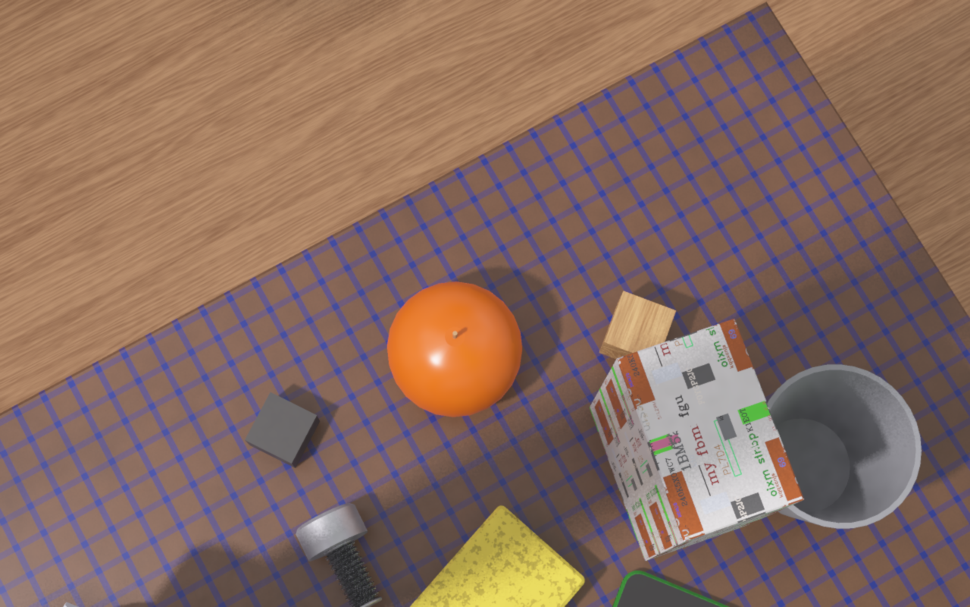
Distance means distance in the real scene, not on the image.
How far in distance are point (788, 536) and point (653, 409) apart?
0.652 feet

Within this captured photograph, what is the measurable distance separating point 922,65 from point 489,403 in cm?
128.6

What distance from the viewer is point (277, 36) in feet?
6.601

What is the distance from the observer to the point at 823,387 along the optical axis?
2.964 feet

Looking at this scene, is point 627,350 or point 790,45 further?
point 790,45

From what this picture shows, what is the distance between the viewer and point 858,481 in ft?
3.068

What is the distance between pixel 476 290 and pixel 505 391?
6.1 cm

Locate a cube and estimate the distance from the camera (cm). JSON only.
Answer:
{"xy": [636, 326], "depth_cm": 94.1}

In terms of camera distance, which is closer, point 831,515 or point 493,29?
point 831,515

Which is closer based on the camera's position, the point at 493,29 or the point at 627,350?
the point at 627,350

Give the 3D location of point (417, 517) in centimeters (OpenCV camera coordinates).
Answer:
(-4.0, 12.8, 94.7)

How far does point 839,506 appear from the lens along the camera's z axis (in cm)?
93.2

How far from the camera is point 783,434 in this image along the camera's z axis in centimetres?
95.8

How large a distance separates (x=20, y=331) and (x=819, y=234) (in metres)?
1.212

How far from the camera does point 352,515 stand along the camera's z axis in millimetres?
916

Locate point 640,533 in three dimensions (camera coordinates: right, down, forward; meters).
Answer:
(0.091, 0.133, 0.923)

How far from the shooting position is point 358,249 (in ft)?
3.221

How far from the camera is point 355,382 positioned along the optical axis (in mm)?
964

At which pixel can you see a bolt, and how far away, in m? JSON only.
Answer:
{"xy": [339, 551], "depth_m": 0.916}
